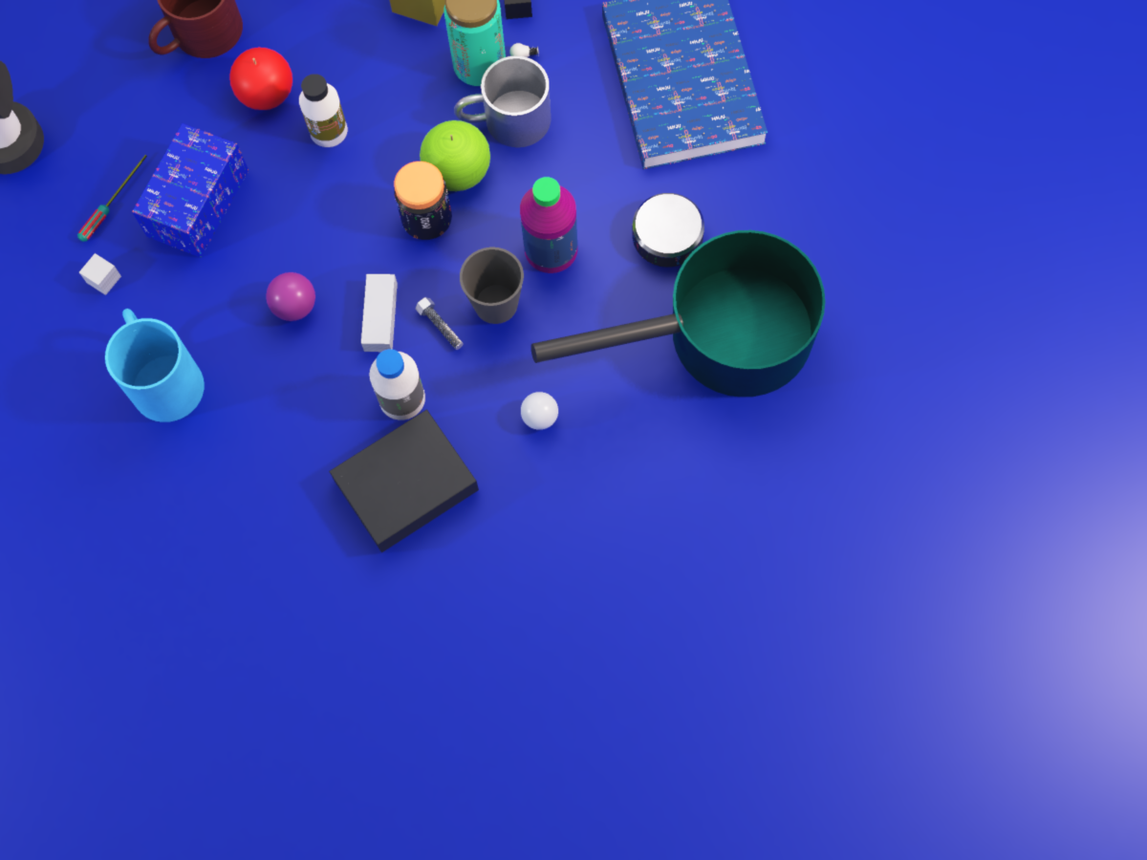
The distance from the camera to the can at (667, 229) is 1.93m.
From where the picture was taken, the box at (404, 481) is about 1.83m away.
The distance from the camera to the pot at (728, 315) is 1.92m.
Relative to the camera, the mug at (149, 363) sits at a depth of 1.92m.
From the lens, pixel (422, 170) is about 1.89m away.
